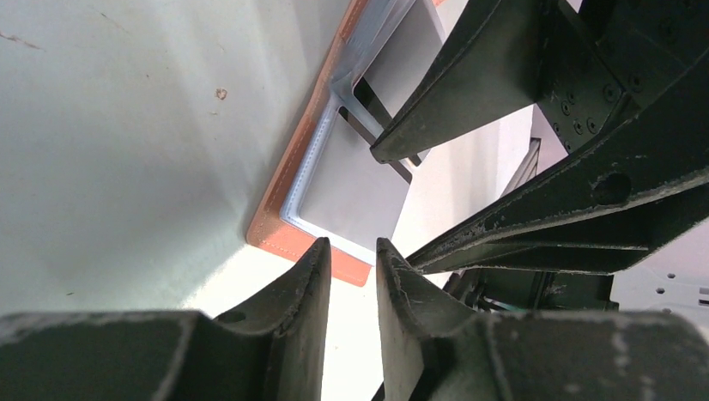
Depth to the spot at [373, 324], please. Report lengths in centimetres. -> 25.9 centimetres
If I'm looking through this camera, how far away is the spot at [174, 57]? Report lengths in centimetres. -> 11.1 centimetres
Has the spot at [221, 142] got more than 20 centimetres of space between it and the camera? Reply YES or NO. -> NO
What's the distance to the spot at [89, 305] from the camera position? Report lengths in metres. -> 0.105 metres
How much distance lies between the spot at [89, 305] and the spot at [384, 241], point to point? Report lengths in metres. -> 0.095 metres
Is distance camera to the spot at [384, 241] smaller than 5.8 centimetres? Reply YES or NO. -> NO
